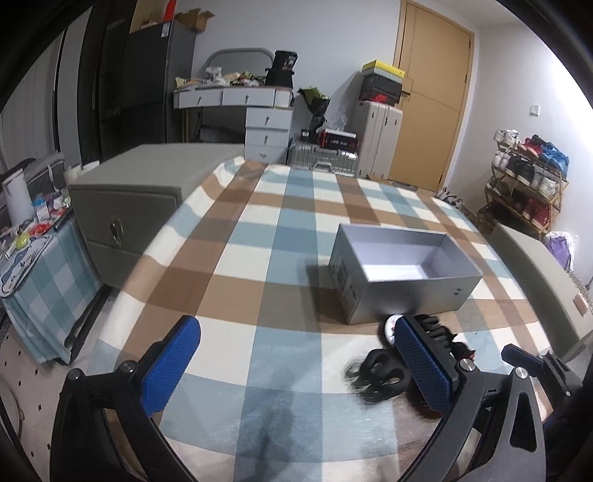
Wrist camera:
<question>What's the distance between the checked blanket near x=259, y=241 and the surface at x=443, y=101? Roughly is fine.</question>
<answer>250 cm</answer>
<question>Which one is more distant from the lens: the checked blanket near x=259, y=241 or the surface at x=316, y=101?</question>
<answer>the surface at x=316, y=101</answer>
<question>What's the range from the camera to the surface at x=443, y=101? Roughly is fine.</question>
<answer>157 cm</answer>
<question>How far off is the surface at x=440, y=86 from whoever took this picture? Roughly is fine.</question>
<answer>147 cm</answer>
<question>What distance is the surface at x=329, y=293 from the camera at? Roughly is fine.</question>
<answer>26 cm</answer>
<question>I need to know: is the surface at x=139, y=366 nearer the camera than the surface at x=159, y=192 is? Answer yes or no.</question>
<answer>yes</answer>
